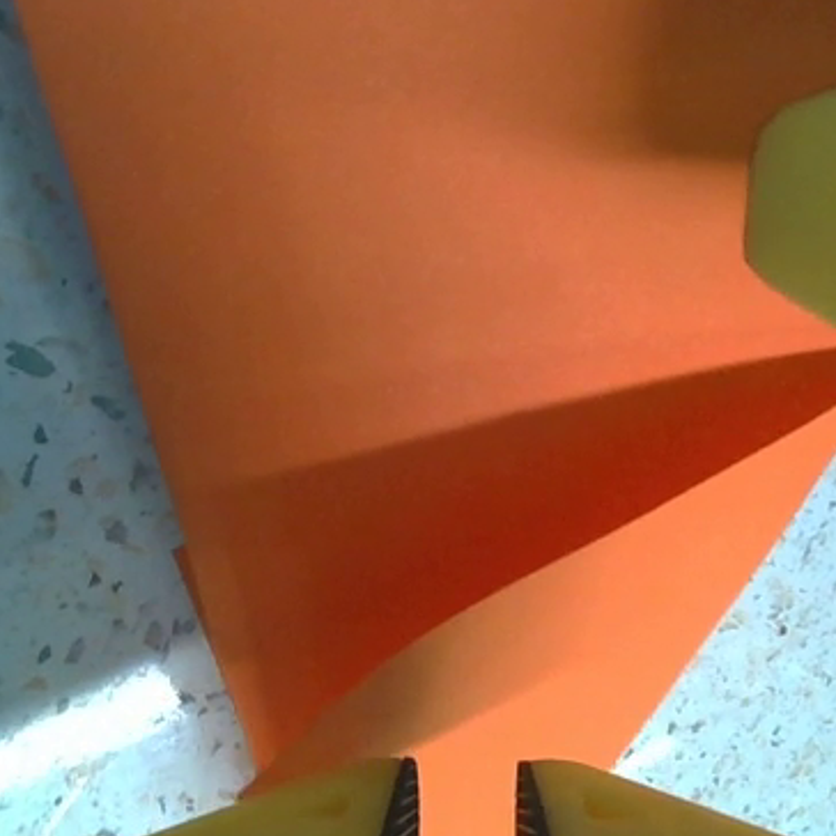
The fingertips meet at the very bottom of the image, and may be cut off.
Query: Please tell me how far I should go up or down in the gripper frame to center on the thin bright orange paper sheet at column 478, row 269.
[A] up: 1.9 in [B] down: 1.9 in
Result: A
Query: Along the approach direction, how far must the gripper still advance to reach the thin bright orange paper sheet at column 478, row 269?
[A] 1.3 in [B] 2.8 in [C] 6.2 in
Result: A
